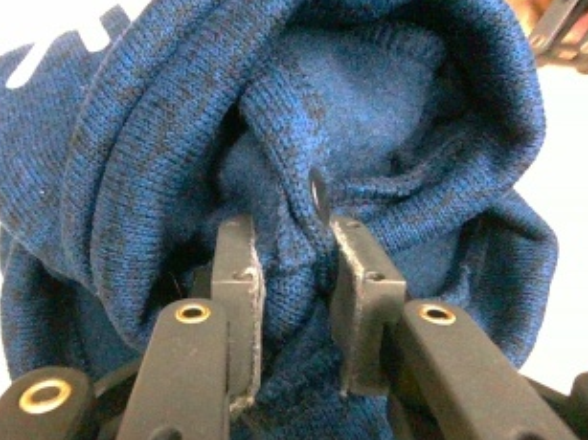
Say how much deeper pixel (362, 111) sits than pixel (200, 326). Report lengths in millimetres. Answer in a sentence. Seen from the camera, pixel (362, 111) lies further off than pixel (200, 326) by about 39 millimetres.
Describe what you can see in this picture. A dark two-fingered gripper with brass-coloured fittings is closed around a crumpled piece of blue knitted fabric, with a white surface behind it.
Based on this photo, what's the distance between the blue knit located at (384, 136) and pixel (200, 326), in millimetres? Answer in a sentence. A string stretched from the blue knit located at (384, 136) to pixel (200, 326) would measure 69 millimetres.
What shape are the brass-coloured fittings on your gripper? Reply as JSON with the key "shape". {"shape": "round"}
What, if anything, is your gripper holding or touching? My gripper is holding a fold of blue knitted fabric between its fingers.
